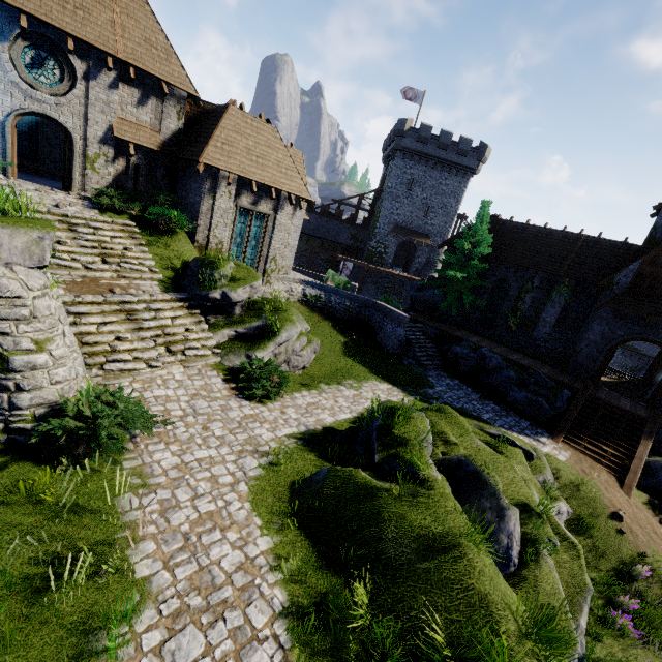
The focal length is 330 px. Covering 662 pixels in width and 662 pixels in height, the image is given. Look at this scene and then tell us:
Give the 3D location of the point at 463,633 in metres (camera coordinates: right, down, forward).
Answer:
(2.06, 4.68, 5.12)

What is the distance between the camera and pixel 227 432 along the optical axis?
9.19 m

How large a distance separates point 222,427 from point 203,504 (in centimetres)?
274

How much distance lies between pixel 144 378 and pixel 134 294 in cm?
350

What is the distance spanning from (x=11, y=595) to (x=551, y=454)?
58.7ft

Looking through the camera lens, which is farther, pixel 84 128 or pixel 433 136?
pixel 433 136

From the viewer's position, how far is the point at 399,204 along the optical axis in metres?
42.2

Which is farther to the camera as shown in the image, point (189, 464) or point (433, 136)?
point (433, 136)

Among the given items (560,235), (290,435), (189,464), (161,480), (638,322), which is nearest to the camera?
(161,480)

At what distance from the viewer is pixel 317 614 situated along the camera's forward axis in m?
5.17

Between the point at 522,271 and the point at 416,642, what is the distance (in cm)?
2634

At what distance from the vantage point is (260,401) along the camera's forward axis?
1131cm

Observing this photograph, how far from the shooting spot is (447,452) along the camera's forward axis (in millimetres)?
11539

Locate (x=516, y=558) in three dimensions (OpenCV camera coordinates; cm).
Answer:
(486, 595, 867)

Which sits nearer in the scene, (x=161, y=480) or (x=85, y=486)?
(x=85, y=486)

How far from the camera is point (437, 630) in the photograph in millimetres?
5203

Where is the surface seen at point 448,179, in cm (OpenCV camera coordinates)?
(1465, -1891, 4131)

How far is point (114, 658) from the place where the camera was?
4.24 m

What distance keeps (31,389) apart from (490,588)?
9.22 meters

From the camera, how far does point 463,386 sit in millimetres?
20016

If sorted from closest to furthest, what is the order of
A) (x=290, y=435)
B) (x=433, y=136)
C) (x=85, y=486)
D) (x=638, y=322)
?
(x=85, y=486), (x=290, y=435), (x=638, y=322), (x=433, y=136)

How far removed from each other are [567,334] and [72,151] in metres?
30.6

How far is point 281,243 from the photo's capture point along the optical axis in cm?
2022
